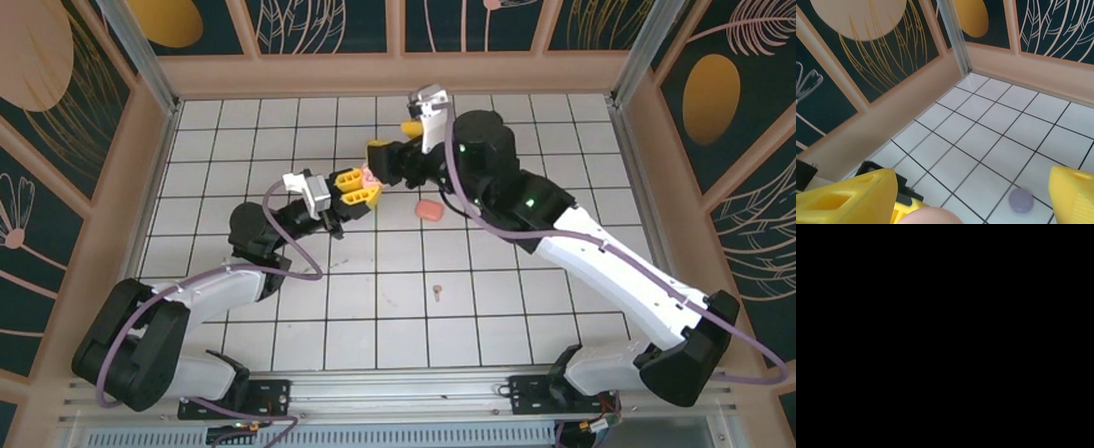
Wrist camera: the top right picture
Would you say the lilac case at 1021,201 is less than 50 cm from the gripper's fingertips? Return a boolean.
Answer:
True
